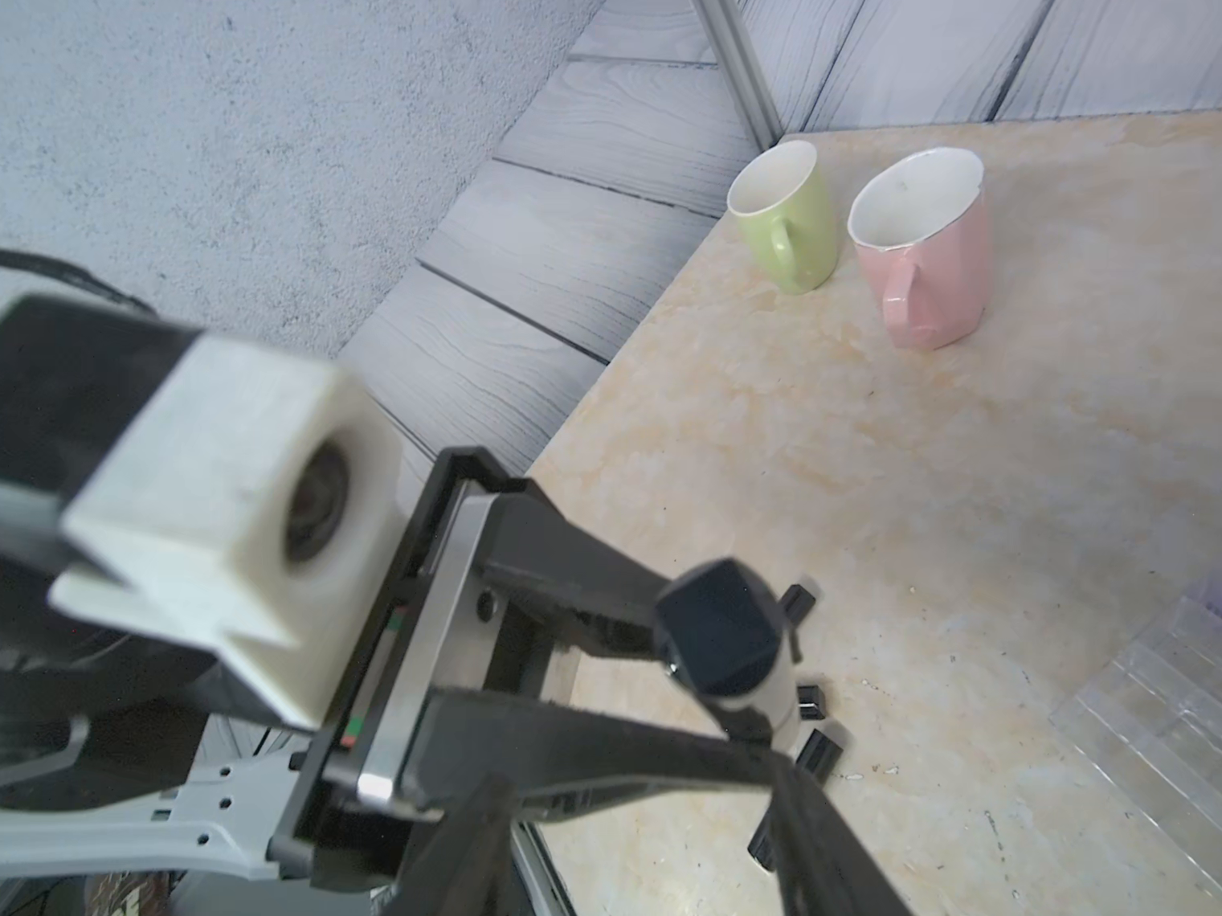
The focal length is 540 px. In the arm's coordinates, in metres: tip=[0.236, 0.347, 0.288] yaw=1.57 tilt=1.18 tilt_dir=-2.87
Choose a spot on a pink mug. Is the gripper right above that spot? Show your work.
Pink mug: at (896, 210)
Going straight down, the gripper lands at: (926, 867)
Error right in the image ~ 0.097 m (measured parallel to the ground, though from here the point appears left of the landing spot)
Error up in the image ~ 0.348 m
Image right, in the arm's axes = (cos(yaw), sin(yaw)) = (cos(1.57), sin(1.57)) = (0.001, 1.000)
Image up, in the arm's axes = (-sin(yaw), cos(yaw)) = (-1.000, 0.001)
Move = error right * image right + error up * image up = 0.097 * (0.001, 1.000) + 0.348 * (-1.000, 0.001) = (-0.348, 0.097) m
Goal = tip + move = (0.236, 0.347) + (-0.348, 0.097) = (-0.112, 0.444) m
Distance to move = sqrt((-0.348)**2 + 0.097**2) = 0.361 m
Lined up (within 0.02 m)? 0.361 >= 0.02, so no
